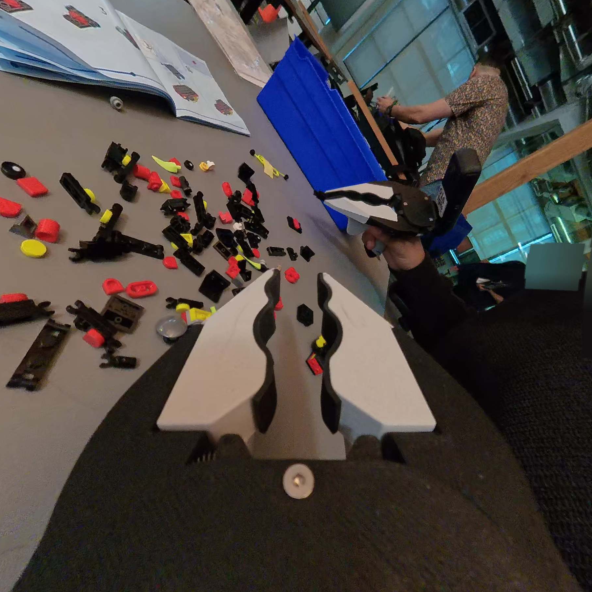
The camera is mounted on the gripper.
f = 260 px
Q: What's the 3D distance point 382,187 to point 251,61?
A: They're about 40.0 cm apart.
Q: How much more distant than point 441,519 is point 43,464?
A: I'd say 5.3 cm.
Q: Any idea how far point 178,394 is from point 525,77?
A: My estimate is 591.3 cm.
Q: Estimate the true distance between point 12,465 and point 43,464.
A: It comes to 0.8 cm.
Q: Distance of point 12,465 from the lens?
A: About 9.2 cm.
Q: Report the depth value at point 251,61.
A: 53.2 cm from the camera.
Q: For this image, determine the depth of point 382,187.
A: 38.2 cm.
